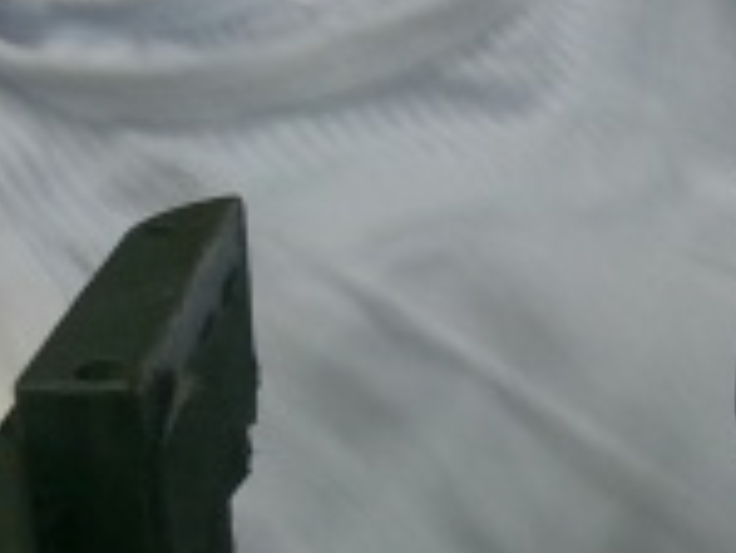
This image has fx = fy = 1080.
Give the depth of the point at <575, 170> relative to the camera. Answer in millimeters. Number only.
204
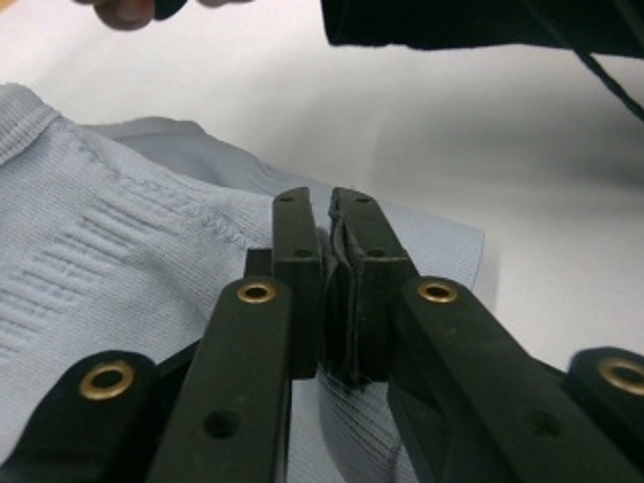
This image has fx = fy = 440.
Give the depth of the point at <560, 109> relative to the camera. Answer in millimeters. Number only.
250
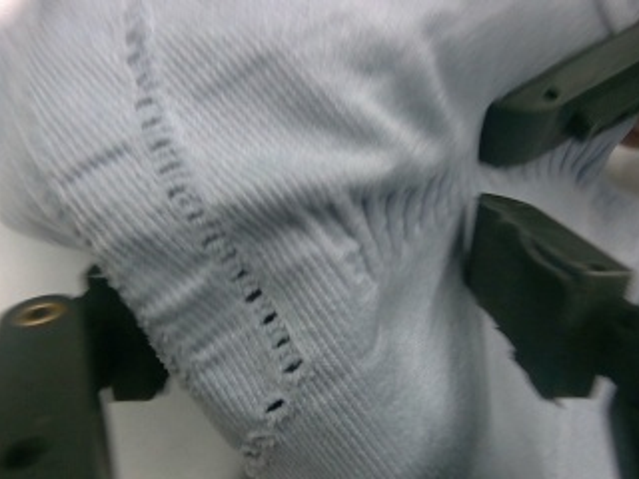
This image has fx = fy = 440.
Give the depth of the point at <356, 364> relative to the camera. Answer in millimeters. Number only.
81
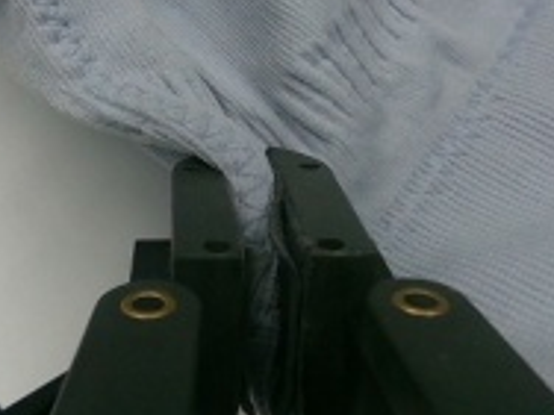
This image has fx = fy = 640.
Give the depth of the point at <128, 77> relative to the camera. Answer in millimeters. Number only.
119
